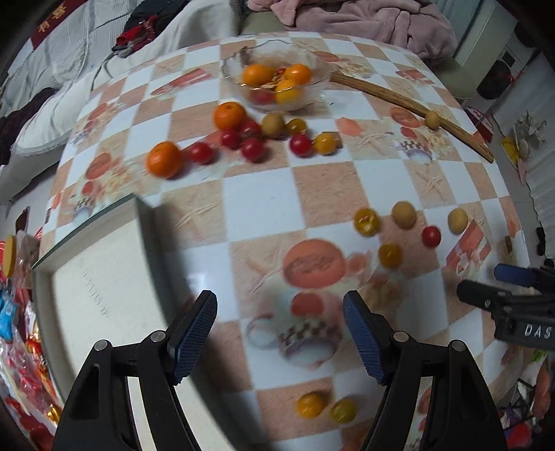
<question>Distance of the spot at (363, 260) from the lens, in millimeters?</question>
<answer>173 mm</answer>
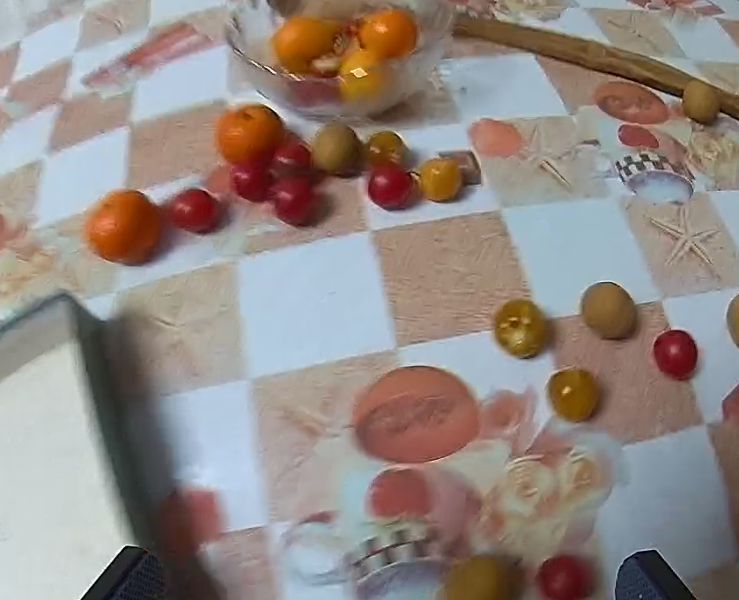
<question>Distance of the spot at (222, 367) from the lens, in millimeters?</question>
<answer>234 mm</answer>
